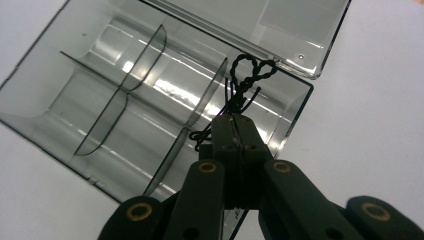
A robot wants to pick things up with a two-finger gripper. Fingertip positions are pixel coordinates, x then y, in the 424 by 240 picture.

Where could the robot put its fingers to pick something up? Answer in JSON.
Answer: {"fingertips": [[114, 86], [138, 102]]}

